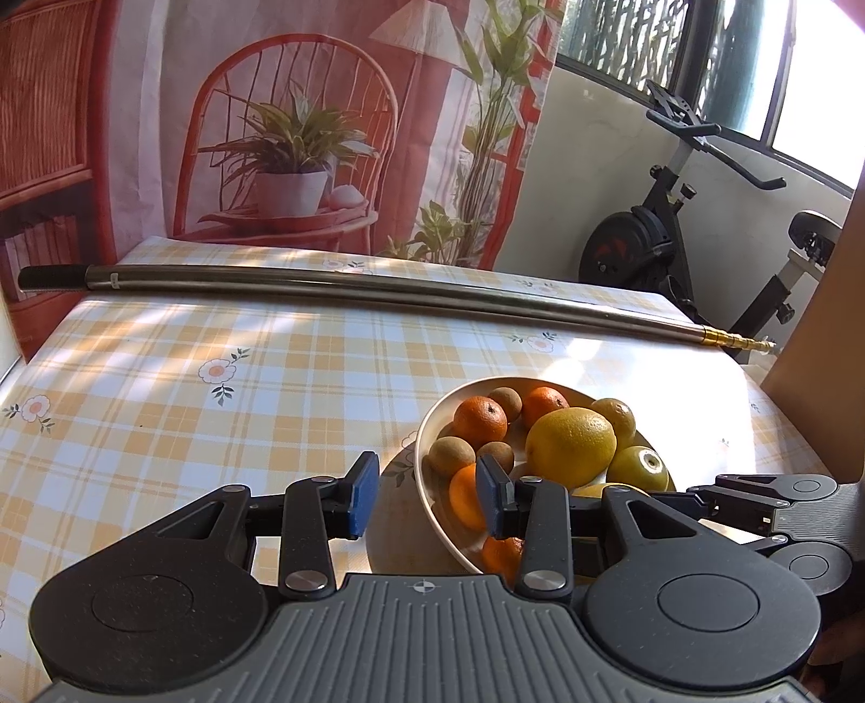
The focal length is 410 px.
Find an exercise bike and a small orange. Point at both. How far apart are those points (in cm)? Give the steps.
Exercise bike: at (635, 250), depth: about 119.6 cm
Small orange: at (545, 399), depth: about 28.8 cm
Difference in the image plane: about 75.1 cm
Depth difference = 119.6 - 28.8 = 90.8 cm
Total distance = sqrt(difference in the image plane^2 + depth difference^2) = sqrt(75.1^2 + 90.8^2) = 117.8 cm
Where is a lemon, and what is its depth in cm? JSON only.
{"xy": [572, 443], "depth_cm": 23.2}
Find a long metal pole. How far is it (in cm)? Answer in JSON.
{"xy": [304, 284], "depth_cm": 38.8}
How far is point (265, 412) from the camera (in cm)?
26.8
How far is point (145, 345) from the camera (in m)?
0.290
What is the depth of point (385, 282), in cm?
40.8
